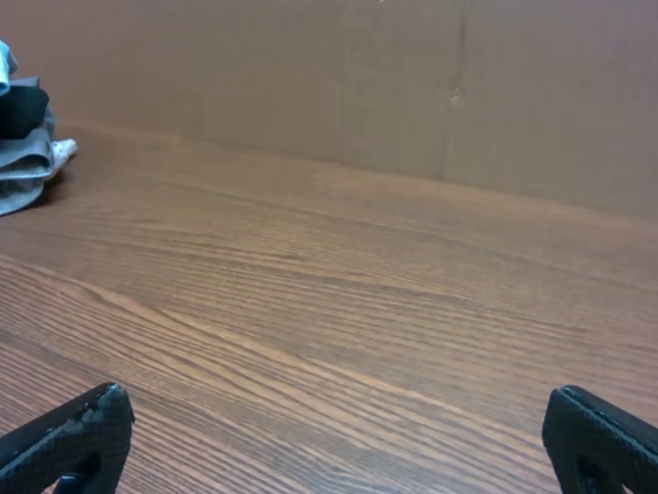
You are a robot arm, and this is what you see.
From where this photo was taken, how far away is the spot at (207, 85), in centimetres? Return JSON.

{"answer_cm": 68.9}

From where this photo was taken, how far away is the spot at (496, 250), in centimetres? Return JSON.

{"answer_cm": 46.8}

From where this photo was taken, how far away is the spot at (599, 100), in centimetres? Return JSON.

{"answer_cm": 49.3}

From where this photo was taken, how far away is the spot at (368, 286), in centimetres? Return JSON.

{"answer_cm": 41.5}

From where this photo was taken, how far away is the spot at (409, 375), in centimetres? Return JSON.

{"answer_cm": 32.5}

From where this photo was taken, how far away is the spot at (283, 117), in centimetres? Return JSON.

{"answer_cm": 66.6}

